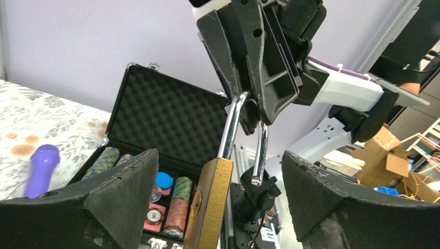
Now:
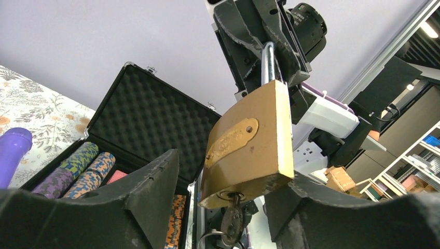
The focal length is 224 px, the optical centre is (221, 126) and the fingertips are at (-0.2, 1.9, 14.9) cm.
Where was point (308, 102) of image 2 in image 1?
[320, 81]
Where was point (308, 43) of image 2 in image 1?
[302, 22]
